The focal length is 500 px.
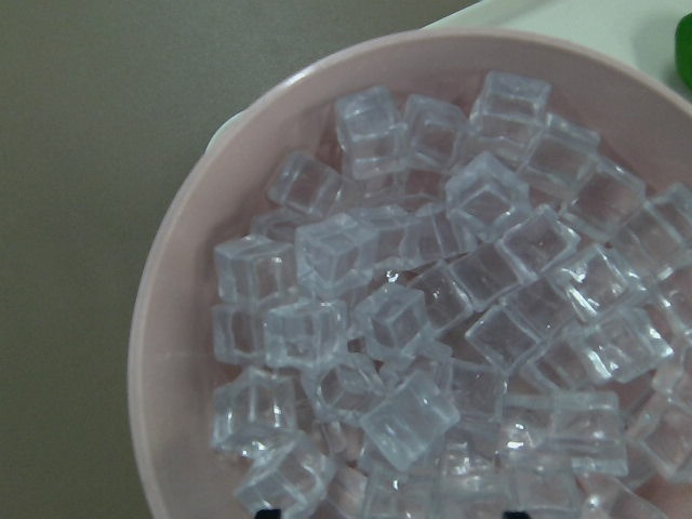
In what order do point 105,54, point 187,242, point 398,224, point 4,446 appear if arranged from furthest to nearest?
point 105,54 → point 4,446 → point 398,224 → point 187,242

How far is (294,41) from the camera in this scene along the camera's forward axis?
0.889 feet

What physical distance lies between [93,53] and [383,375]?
22.9 cm

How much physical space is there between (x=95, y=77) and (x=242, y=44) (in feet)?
0.260

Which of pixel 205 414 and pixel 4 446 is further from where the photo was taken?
pixel 4 446

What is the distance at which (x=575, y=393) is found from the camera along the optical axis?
0.590 feet

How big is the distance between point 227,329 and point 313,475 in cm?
5.7

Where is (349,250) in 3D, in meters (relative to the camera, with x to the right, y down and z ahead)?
(0.001, -0.003, 0.184)

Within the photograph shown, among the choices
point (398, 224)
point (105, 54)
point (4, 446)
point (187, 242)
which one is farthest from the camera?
point (105, 54)

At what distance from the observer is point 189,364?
6.62 inches

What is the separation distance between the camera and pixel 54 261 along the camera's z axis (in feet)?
0.799

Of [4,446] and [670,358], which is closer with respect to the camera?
[670,358]

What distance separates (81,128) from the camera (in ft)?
0.846

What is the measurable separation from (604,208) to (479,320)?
0.210ft

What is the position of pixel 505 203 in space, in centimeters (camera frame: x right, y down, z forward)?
(6.0, -2.1, 19.1)

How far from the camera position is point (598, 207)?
191mm

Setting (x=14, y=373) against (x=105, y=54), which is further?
(x=105, y=54)

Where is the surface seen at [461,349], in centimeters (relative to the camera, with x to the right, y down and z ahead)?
(4.3, 3.5, 18.9)

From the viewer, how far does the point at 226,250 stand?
0.578 ft

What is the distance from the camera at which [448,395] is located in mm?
181

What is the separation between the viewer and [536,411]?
0.178m

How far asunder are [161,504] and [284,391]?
0.050 metres

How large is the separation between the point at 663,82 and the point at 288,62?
0.663ft
